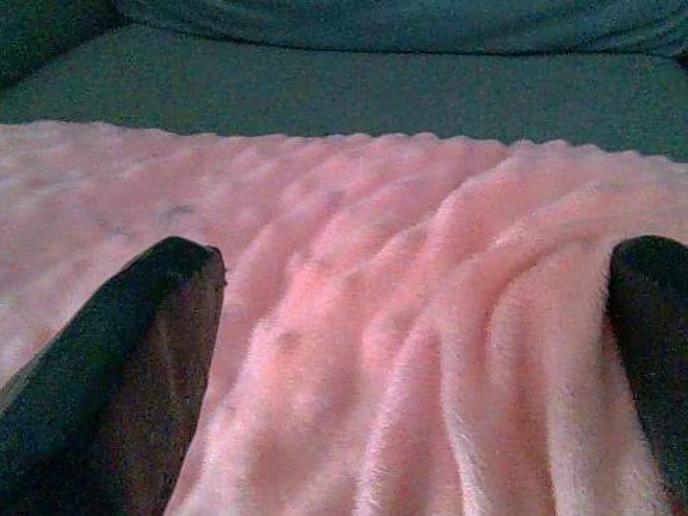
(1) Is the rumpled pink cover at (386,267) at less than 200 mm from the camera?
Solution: yes
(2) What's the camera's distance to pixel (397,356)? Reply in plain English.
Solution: Depth: 105 mm.
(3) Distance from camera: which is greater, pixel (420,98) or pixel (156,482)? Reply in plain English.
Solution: Pixel (420,98) is farther.
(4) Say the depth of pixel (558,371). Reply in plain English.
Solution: Pixel (558,371) sits about 87 mm away.
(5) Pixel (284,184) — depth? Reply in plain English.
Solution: 188 mm from the camera.
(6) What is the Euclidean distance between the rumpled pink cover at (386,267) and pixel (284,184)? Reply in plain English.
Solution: Around 69 mm, point to point.
